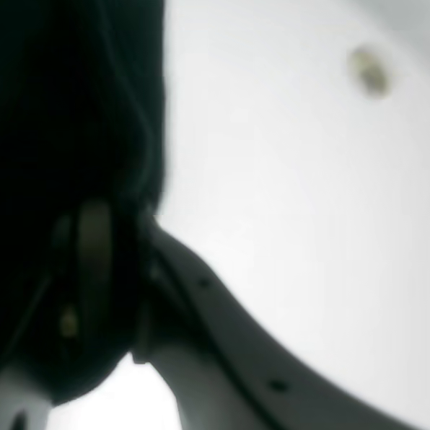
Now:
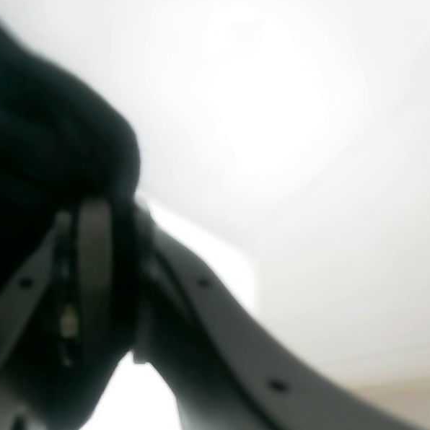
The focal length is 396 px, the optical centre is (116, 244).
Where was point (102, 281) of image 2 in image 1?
moved
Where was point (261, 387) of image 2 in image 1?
on the gripper
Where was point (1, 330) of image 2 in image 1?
on the gripper
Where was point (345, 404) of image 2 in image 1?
on the gripper
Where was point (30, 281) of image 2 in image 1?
on the gripper
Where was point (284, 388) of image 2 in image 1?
on the gripper
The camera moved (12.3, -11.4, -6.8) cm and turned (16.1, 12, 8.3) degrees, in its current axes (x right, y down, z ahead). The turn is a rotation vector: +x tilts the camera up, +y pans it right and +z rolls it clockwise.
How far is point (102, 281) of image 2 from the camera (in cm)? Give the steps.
Same point in image 1: it moved, so can't triangulate
Estimated depth ≈ 10.2 cm
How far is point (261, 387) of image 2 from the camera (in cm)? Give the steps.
Same point in image 1: it moves with the camera, so can't triangulate
Estimated depth ≈ 5.7 cm
